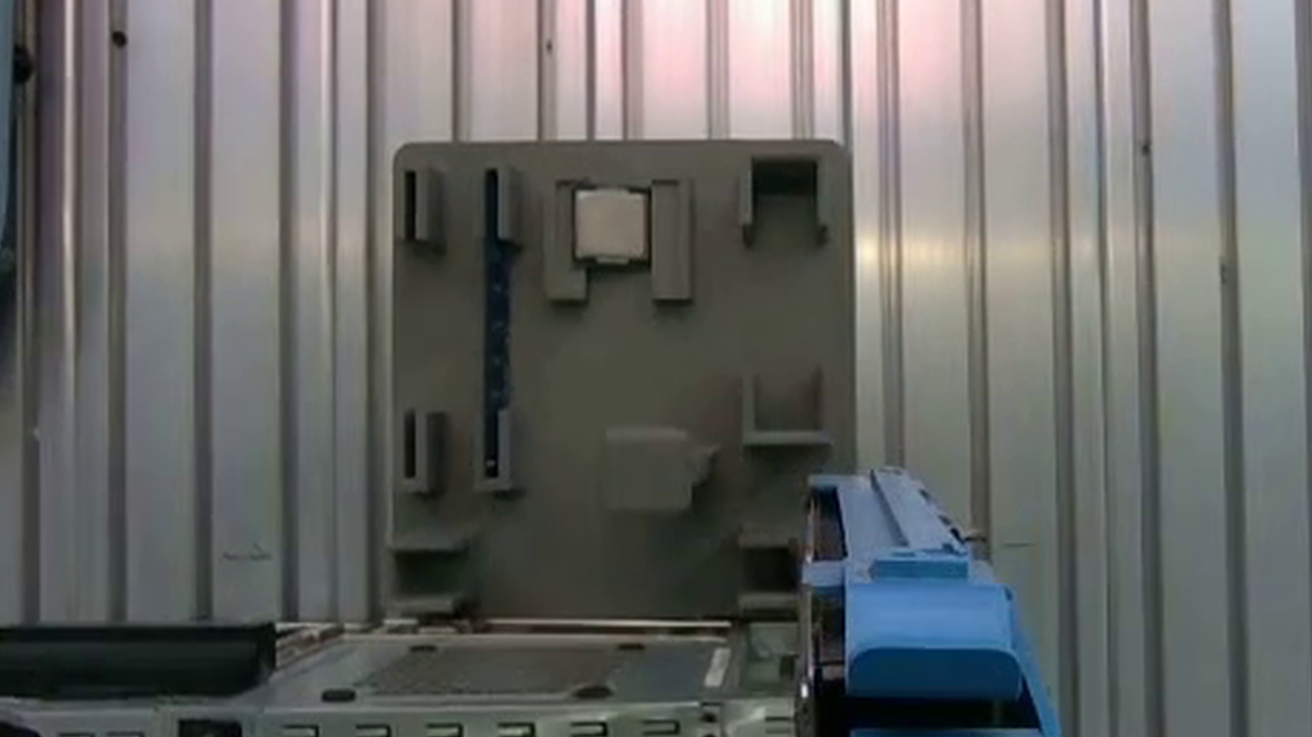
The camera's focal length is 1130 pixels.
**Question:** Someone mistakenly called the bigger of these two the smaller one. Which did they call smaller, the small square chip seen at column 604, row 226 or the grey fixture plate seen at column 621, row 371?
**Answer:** The grey fixture plate

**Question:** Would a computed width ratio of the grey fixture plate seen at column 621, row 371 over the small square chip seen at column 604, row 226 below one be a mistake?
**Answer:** Yes

